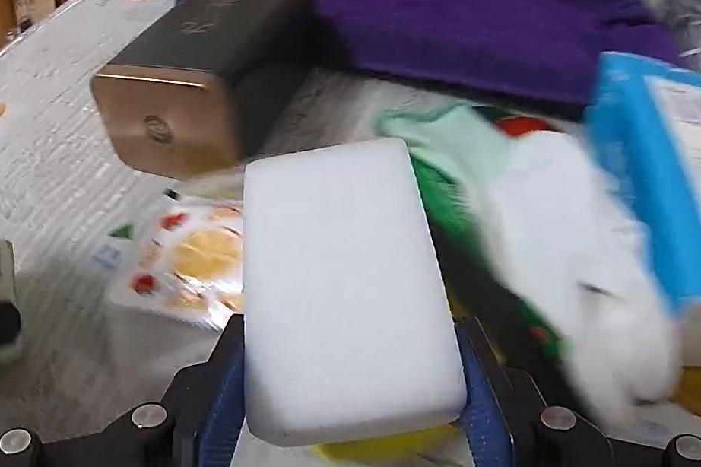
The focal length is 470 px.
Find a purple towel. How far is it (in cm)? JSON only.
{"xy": [490, 21], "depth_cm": 35.3}
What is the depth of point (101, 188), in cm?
23.1
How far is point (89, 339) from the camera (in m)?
0.171
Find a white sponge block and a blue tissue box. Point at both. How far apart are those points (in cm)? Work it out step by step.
White sponge block: at (350, 330), depth: about 10.4 cm
Blue tissue box: at (671, 135), depth: about 17.4 cm
Difference across the image: about 15.6 cm
Depth difference = 17.4 - 10.4 = 7.0 cm
Distance = sqrt(difference across the image^2 + depth difference^2) = sqrt(15.6^2 + 7.0^2) = 17.1 cm
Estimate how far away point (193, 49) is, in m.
0.205
